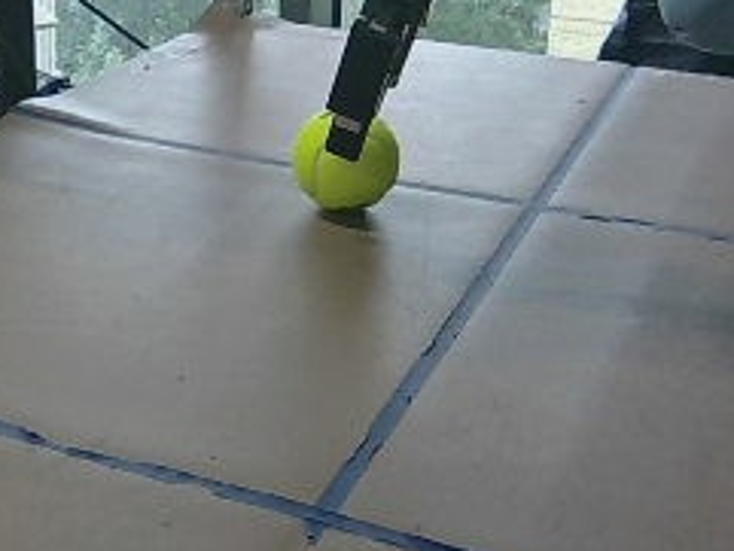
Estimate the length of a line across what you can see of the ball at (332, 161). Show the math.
True size ≈ 6.4 cm
Edges: (293, 161), (397, 161)
Size in pixels = 397 − 293 = 104 px
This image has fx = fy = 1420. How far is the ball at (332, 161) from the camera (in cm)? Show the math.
Distance = focal length × true size ÷ size in pixels = 1420 × 6.4 ÷ 104 = 87.4 cm
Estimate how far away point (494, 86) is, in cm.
120.3
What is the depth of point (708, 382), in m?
0.691
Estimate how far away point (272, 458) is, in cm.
61.6
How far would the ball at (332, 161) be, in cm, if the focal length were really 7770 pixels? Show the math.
Distance = focal length × true size ÷ size in pixels = 7770 × 6.4 ÷ 104 = 478.2 cm
